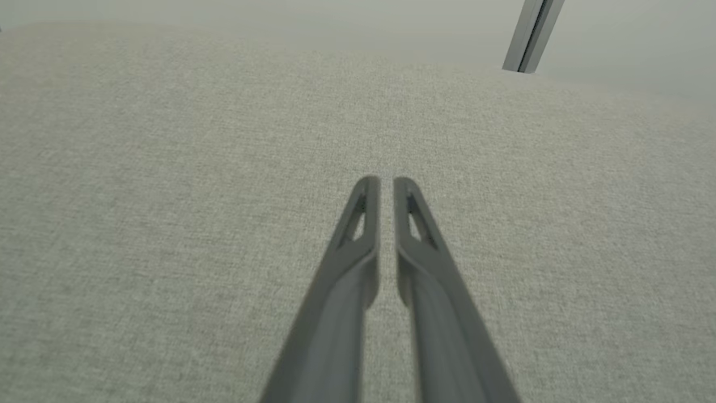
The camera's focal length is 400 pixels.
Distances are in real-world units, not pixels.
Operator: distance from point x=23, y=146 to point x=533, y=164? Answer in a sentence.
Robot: As the crow flies, point x=23, y=146 to point x=533, y=164 is 12.7 in.
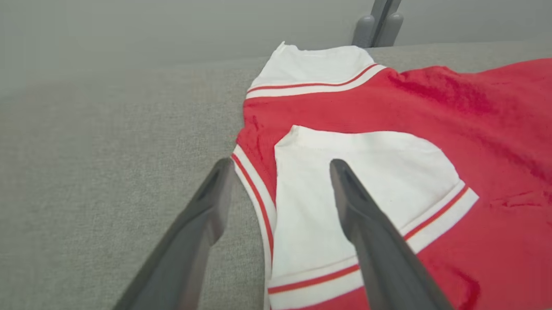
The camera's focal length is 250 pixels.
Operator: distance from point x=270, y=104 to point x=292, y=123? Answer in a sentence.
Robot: As the crow flies, point x=270, y=104 to point x=292, y=123 is 1.4 in.
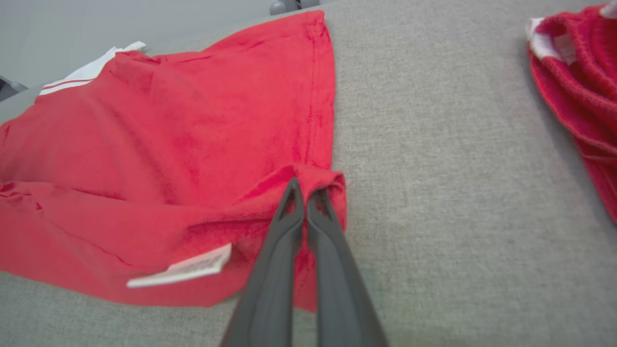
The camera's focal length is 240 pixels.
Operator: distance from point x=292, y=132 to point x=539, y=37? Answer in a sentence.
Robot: As the crow flies, point x=292, y=132 to point x=539, y=37 is 6.4 in.
